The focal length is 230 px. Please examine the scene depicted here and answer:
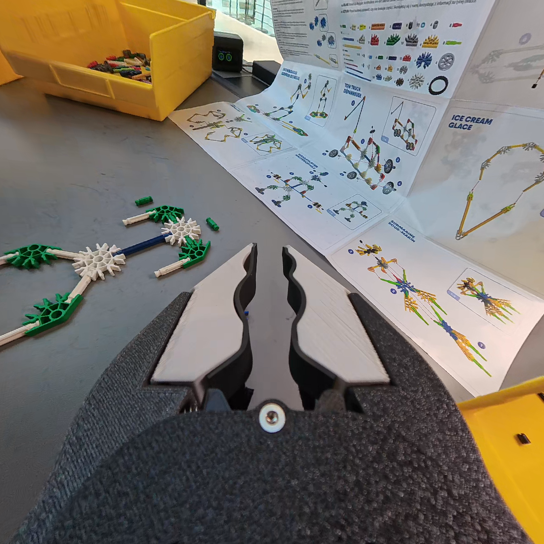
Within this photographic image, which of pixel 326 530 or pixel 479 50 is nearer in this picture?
pixel 326 530

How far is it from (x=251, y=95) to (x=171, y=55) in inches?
8.01

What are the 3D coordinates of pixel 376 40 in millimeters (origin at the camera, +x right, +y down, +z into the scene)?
(125, -277, 273)

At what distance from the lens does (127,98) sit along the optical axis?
330 mm

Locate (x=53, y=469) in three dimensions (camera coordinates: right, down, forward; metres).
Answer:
(-0.121, 0.109, 0.126)

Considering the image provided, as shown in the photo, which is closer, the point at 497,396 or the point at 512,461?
the point at 497,396

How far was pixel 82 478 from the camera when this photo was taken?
0.046m

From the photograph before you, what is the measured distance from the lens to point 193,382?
0.207 ft

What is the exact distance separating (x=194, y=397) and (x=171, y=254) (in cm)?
18.5

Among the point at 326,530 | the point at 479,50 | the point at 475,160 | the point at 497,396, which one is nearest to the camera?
the point at 326,530

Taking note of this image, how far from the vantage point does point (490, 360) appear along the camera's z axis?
21.0 cm

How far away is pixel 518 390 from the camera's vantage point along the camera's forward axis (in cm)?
10.7

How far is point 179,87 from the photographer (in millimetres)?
385

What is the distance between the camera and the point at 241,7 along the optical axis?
4292 millimetres

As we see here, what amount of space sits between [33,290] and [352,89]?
453mm

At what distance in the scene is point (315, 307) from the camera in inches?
3.49

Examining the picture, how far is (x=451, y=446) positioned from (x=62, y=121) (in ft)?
1.643
